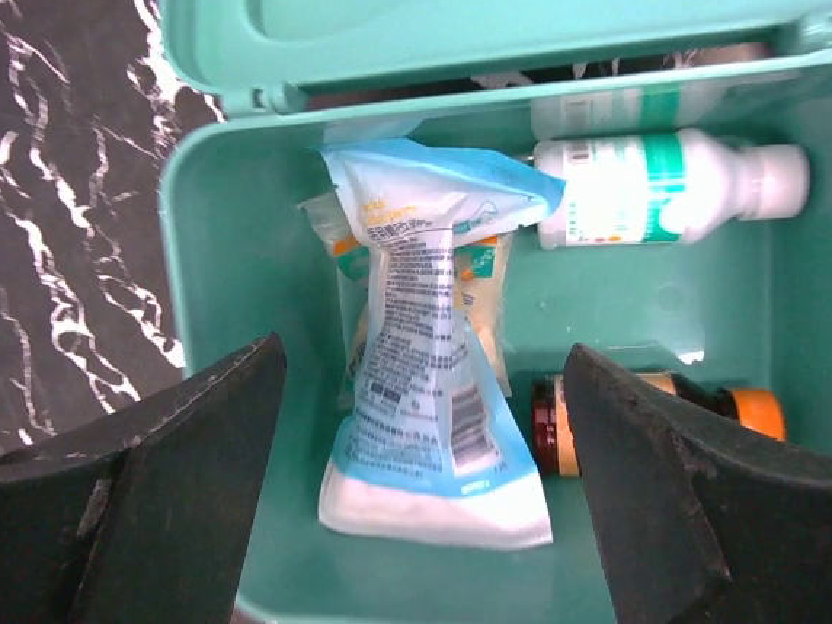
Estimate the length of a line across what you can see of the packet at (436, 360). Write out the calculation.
Actual span ≈ 14.0 cm
Edges: (431, 542), (442, 148)
Apparent span = √((442 − 431)² + (542 − 148)²) = 394 px
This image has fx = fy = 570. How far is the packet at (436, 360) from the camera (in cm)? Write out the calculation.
Distance from the camera = focal length × actual span / apparent span = 570 × 14.0 / 394 = 20.3 cm
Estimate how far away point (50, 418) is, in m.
0.34
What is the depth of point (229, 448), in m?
0.11
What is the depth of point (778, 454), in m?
0.07
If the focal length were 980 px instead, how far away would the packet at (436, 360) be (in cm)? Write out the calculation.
Distance from the camera = focal length × actual span / apparent span = 980 × 14.0 / 394 = 34.8 cm
